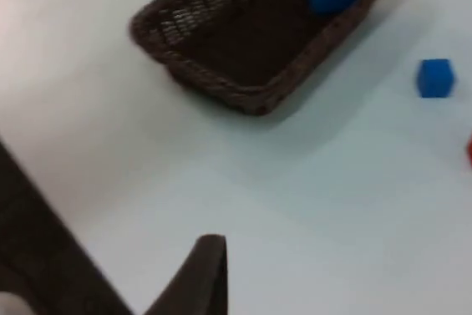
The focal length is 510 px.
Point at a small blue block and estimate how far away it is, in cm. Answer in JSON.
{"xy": [435, 79], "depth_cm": 50.8}
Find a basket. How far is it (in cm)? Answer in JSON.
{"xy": [235, 31], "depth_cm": 60.3}
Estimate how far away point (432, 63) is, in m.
0.520
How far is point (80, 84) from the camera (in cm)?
57.4
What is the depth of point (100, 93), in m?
0.562
